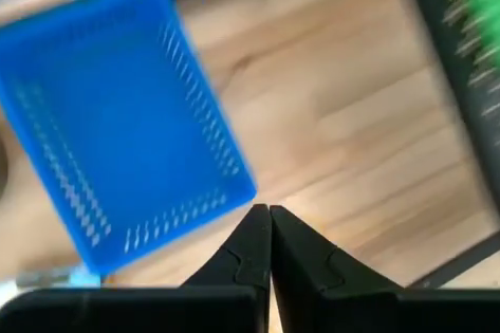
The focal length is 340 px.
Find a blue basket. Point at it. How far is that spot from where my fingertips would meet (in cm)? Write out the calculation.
Where the fingertips would meet: pixel (270, 223), depth ≈ 11.0 cm
Blue basket: pixel (91, 67), depth ≈ 25.3 cm
Ahead = object depth - fingertip depth = 25.3 - 11.0 = 14.3 cm
Right of the fingertips ≈ -11.9 cm
Down from the fingertips ≈ -9.1 cm
Total distance = √(ahead² + right² + down²) = √(14.3² + (-11.9)² + (-9.1)²) = 20.7 cm
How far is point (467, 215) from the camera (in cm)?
31.7
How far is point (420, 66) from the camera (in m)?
0.308
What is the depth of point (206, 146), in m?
0.269
